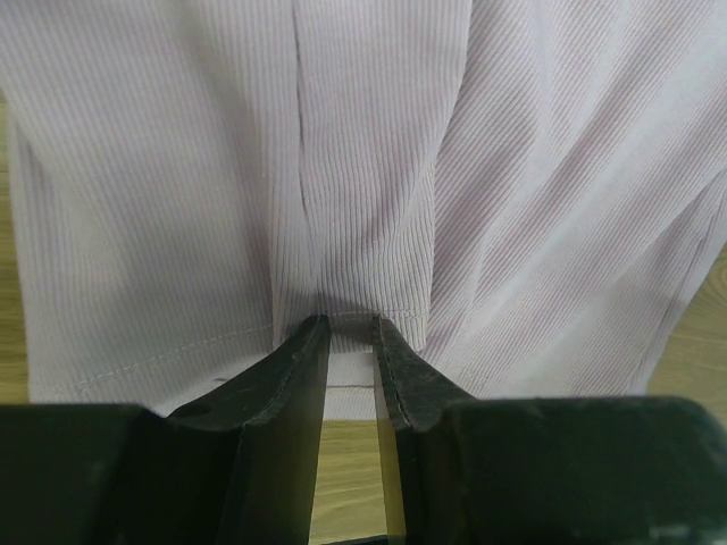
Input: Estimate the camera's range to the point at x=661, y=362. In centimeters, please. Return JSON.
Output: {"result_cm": 26.9}
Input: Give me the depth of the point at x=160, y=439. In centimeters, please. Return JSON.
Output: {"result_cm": 4.1}
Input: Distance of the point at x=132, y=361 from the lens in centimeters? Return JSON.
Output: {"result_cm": 14.2}
